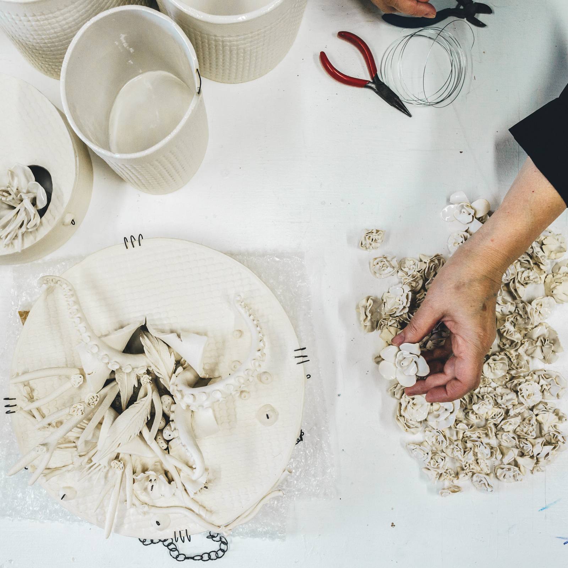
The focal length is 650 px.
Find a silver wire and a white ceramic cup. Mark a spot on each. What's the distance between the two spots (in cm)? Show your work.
Silver wire: pixel (447, 83), depth ~ 76.7 cm
White ceramic cup: pixel (141, 106), depth ~ 71.4 cm
Offset across the image ~ 35.3 cm
Depth offset = 76.7 - 71.4 = 5.3 cm
Total distance = sqrt(offset across the image**2 + depth offset**2) = sqrt(35.3**2 + 5.3**2) = 35.7 cm
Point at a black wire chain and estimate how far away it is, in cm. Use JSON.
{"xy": [195, 557], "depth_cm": 74.7}
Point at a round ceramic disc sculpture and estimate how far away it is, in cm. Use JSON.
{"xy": [158, 391], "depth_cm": 67.9}
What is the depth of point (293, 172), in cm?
75.5
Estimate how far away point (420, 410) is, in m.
0.718
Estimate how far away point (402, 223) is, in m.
0.758
